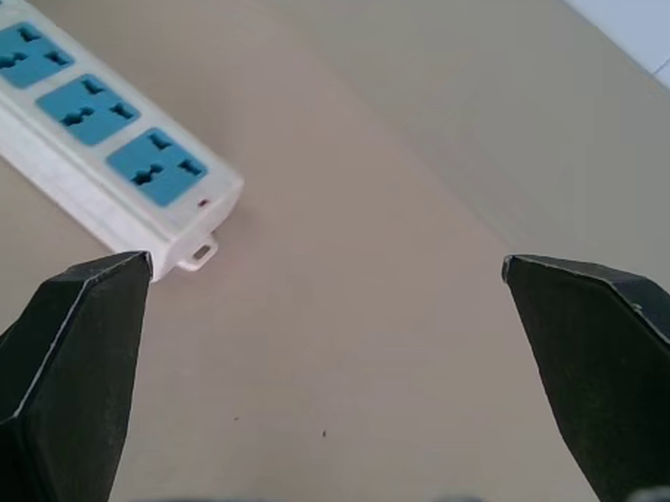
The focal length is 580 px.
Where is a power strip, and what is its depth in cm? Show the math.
Position in the image: (50, 108)
Edge pixels: (12, 164), (97, 59)
Span in pixels = √((97 - 12)² + (164 - 59)²) = 135 px
Physical span ≈ 5.9 cm
Depth = focal length · physical span / span in pixels = 580 · 5.9 / 135 = 25.3 cm
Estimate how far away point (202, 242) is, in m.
0.26
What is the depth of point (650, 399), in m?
0.07
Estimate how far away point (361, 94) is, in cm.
37.6
